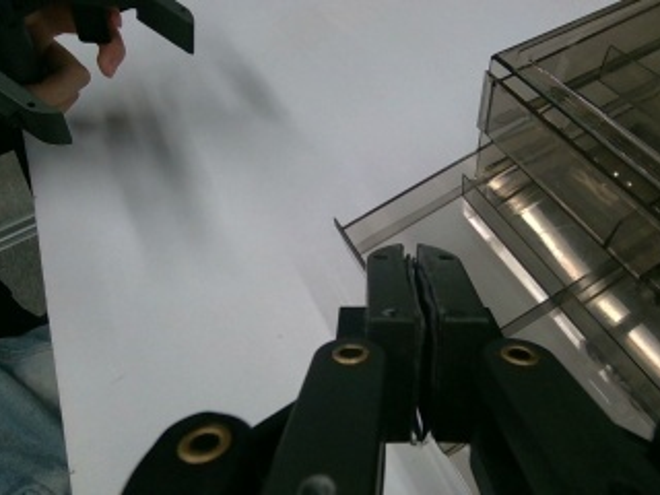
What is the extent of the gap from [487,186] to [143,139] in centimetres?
26.4

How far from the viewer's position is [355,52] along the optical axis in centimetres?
37.0

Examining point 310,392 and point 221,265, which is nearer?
point 310,392

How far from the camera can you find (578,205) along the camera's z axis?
0.17m

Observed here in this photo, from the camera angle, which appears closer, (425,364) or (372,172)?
(425,364)

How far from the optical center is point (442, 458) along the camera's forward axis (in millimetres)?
198

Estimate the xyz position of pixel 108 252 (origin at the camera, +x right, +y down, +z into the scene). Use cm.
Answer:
(-14.3, 0.3, 30.0)

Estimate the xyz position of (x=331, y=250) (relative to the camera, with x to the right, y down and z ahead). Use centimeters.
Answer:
(0.1, 0.2, 27.0)

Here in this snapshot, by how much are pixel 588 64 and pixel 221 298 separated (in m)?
0.22

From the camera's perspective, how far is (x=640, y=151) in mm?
141

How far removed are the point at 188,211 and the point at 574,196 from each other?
235mm

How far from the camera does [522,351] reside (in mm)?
67

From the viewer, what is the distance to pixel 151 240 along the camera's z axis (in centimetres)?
29.9

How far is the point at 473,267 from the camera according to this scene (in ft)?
0.80

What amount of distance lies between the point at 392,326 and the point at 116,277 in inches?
10.10

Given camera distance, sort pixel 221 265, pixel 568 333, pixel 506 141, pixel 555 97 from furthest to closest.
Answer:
1. pixel 221 265
2. pixel 568 333
3. pixel 506 141
4. pixel 555 97

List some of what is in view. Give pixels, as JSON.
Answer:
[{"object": "drawer", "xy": [411, 221]}]

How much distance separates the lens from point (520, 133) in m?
0.18
